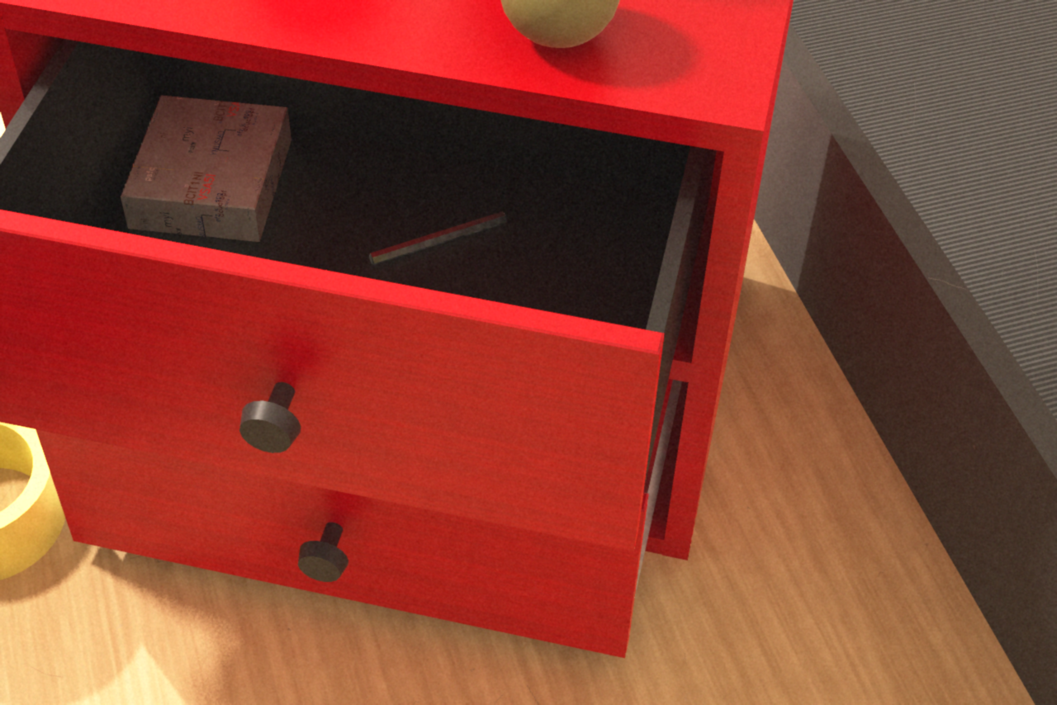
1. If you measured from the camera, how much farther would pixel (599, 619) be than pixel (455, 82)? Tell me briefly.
Pixel (599, 619) sits 0.157 meters further back.
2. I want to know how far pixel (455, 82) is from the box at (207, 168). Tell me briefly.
I'd say 0.212 meters.
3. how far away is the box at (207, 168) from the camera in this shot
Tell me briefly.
0.909 meters.
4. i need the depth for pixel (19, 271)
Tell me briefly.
Somewhere near 0.729 meters.
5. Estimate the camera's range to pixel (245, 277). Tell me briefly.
0.696 meters, roughly.
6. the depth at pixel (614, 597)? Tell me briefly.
I'd estimate 0.891 meters.
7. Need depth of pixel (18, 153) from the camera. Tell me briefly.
Maybe 0.793 meters.
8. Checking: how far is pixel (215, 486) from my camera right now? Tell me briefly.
Pixel (215, 486) sits about 0.898 meters away.
